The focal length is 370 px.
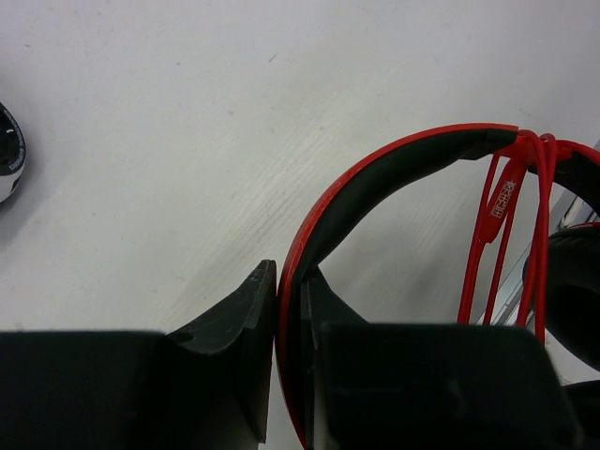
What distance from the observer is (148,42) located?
319 mm

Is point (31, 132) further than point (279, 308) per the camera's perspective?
Yes

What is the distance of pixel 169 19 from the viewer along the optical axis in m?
0.323

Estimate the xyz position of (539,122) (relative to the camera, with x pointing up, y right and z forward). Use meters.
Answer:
(0.097, 0.214, 0.326)

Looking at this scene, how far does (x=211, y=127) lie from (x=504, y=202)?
236 millimetres

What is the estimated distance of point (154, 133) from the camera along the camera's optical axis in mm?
308

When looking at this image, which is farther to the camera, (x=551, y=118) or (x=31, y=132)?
(x=551, y=118)

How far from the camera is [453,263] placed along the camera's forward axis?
0.305 metres

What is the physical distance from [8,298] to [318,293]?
297mm

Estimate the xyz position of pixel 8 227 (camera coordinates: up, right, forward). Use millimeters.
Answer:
(2, -236, 291)

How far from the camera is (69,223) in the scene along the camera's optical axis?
0.294 m

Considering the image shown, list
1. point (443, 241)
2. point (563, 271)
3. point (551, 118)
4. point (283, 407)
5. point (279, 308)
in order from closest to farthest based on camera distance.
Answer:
1. point (279, 308)
2. point (563, 271)
3. point (283, 407)
4. point (443, 241)
5. point (551, 118)

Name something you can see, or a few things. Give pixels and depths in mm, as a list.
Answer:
- headband [375,179]: 132 mm
- white-and-black headphones [7,154]: 261 mm

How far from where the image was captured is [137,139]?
1.006 feet

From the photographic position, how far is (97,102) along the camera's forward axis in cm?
30.9

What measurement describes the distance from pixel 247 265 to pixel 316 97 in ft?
0.514

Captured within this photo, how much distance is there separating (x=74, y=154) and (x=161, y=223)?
9.5cm

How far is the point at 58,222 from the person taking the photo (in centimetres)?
29.4
